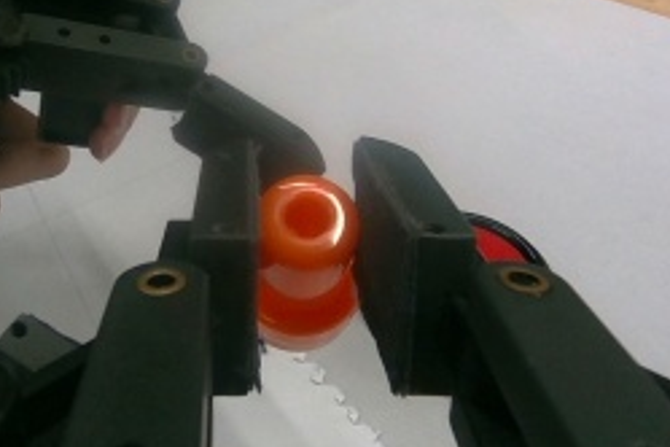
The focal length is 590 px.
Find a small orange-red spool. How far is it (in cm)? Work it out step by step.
Pixel: (308, 214)
Opposite edges: (306, 349), (312, 177)
Span in the image = sqrt((312 - 306)^2 + (349 - 177)^2) = 172 px
Physical span ≈ 2.9 cm
Depth = focal length * physical span / span in the image = 590 * 2.9 / 172 = 9.9 cm
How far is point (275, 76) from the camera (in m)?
0.377
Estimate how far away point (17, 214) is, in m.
0.304
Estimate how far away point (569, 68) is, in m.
0.343
